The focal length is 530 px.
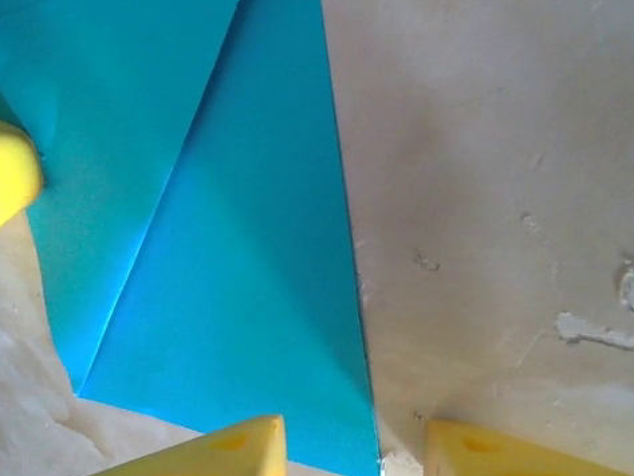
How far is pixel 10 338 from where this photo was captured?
0.561 ft

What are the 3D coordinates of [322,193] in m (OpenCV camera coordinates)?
(0.001, -0.007, 0.088)

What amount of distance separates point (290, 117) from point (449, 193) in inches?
1.16

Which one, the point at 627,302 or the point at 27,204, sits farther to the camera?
the point at 27,204

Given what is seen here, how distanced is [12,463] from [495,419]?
0.195 meters

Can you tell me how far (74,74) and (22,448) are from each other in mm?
146

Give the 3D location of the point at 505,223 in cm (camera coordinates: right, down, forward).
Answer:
(2.6, -0.2, 7.2)

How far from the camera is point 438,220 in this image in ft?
0.254

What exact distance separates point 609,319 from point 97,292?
0.373 feet

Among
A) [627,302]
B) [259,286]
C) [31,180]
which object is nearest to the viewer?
[627,302]

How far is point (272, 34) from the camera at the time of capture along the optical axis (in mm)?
84

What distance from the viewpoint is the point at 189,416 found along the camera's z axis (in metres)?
0.128

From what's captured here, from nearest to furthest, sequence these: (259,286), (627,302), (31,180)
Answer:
(627,302) < (259,286) < (31,180)

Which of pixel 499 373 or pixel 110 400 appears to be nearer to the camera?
pixel 499 373

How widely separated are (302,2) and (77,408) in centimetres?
13.7

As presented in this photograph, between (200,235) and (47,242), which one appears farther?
(47,242)

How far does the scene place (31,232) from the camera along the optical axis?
14.2 centimetres

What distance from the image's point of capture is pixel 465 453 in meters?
0.074

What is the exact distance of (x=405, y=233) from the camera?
0.081 meters

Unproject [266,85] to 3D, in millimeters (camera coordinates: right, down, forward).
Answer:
(-8, -25, 88)

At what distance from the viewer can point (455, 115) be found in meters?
0.071

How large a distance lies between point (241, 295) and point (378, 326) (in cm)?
3.0

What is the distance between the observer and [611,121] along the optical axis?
61 millimetres
